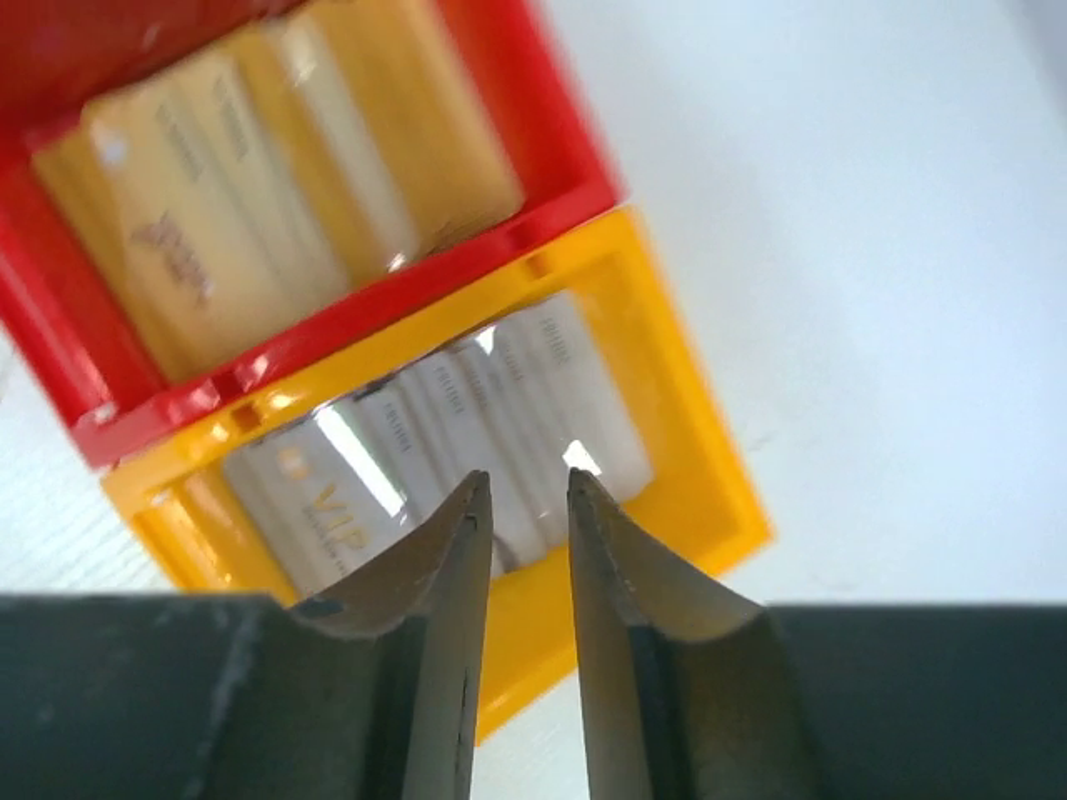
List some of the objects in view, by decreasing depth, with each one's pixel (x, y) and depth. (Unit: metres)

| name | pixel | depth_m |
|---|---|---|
| yellow plastic bin | [175, 495] | 0.194 |
| red plastic bin | [89, 360] | 0.189 |

